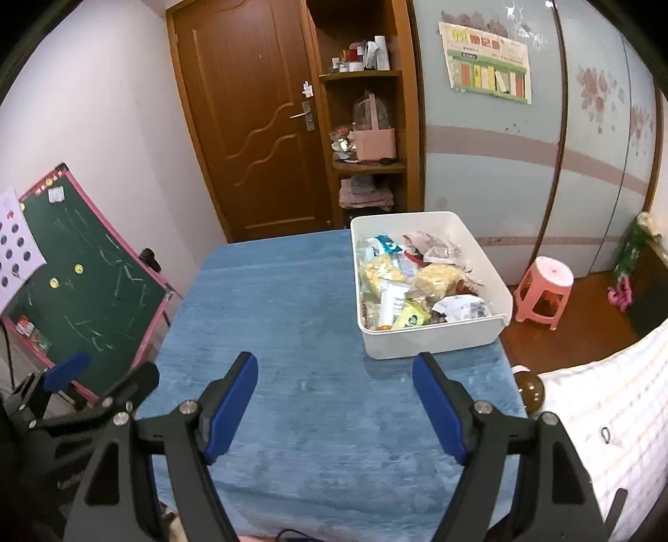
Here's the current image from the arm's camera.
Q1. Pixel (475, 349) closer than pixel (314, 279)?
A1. Yes

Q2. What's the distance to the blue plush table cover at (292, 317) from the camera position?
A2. The scene depth at the blue plush table cover at (292, 317) is 47.4cm.

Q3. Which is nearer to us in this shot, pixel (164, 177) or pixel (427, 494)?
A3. Looking at pixel (164, 177) and pixel (427, 494), the camera sits closer to pixel (427, 494).

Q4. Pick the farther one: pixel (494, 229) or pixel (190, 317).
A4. Of pixel (494, 229) and pixel (190, 317), the one sitting further away is pixel (494, 229).

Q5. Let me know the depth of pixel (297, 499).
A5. Seen from the camera, pixel (297, 499) lies at a depth of 23.9cm.

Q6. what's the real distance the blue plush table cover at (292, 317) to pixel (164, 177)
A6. As the crow flies, the blue plush table cover at (292, 317) to pixel (164, 177) is 126.6cm.

